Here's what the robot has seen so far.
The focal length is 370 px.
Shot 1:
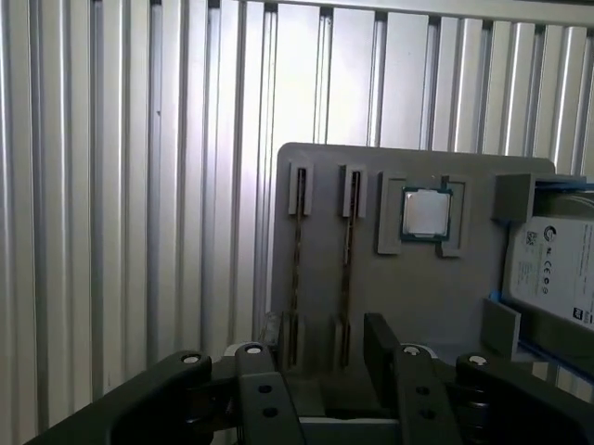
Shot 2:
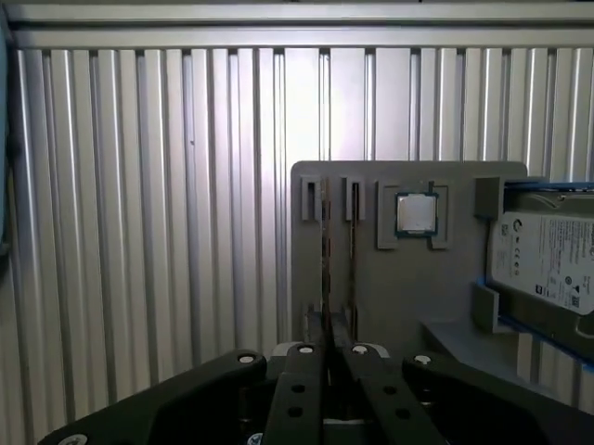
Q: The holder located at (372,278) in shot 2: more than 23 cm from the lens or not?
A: yes
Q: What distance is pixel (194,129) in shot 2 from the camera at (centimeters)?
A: 31.6
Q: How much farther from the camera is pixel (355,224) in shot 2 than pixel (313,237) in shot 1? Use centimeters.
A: 5.2
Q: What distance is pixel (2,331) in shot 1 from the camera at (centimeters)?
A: 26.5
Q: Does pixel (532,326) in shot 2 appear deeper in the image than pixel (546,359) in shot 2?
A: no
